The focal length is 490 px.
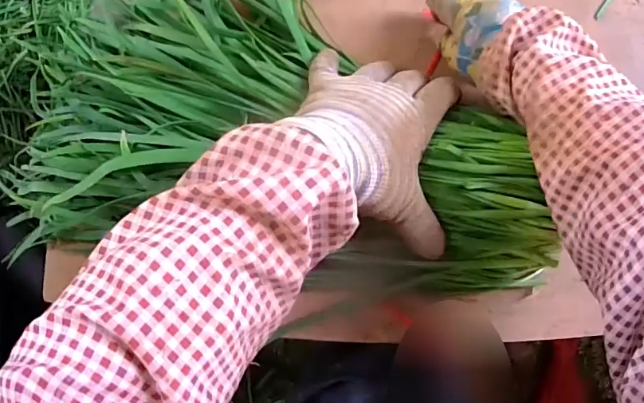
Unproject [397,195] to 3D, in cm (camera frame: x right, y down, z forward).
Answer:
(4.6, -0.3, 29.9)

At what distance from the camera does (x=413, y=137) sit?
0.310 m

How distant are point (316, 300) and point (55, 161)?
0.779 ft

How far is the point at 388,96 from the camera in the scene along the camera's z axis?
1.050ft

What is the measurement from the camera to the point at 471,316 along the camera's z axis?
38.4cm

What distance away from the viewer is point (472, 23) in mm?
343

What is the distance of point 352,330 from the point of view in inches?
15.48

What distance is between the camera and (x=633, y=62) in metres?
0.409

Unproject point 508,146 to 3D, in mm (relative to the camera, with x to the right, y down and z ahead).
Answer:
(128, -36, 318)

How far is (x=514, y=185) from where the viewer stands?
308mm

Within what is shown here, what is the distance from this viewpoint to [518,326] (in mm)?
379

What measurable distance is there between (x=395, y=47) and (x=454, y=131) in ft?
0.412

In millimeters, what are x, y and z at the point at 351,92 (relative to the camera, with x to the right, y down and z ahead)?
(20, -72, 320)

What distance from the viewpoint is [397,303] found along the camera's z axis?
1.250ft
